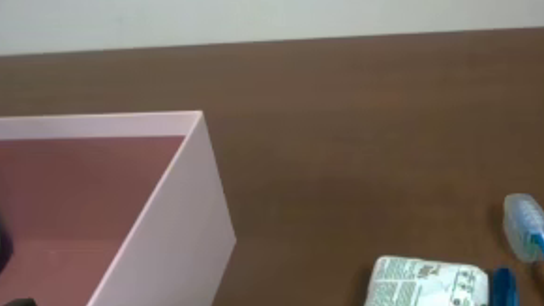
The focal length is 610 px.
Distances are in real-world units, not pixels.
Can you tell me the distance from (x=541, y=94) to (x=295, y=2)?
26.5 centimetres

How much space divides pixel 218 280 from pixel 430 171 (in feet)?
0.521

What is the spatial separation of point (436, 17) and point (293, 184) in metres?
0.273

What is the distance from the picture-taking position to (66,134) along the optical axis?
1.149 feet

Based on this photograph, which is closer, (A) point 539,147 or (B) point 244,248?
(B) point 244,248

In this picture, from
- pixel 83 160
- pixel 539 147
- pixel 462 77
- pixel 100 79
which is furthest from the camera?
pixel 100 79

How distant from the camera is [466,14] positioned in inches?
22.87

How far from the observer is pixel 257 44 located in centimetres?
64.4

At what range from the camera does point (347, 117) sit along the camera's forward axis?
488 mm

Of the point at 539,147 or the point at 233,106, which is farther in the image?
the point at 233,106

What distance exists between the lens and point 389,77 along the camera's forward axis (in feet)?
1.753

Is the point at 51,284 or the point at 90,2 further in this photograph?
the point at 90,2

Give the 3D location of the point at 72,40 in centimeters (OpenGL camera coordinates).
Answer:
(-22.0, 12.7, -70.0)

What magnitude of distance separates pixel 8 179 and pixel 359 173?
0.220 metres

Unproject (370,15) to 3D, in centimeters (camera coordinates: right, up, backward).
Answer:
(10.1, 13.9, -60.5)

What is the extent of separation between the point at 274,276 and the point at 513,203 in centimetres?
14.0

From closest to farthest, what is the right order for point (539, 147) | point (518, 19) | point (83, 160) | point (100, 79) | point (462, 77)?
point (83, 160) < point (539, 147) < point (462, 77) < point (518, 19) < point (100, 79)

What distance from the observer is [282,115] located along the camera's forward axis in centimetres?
50.6

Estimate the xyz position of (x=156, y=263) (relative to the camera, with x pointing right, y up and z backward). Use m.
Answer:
(-0.050, -0.048, -0.281)

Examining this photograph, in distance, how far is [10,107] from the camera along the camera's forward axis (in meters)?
0.607

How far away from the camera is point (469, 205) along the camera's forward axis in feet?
1.218

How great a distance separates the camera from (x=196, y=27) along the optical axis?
656mm

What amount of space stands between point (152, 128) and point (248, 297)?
105 mm
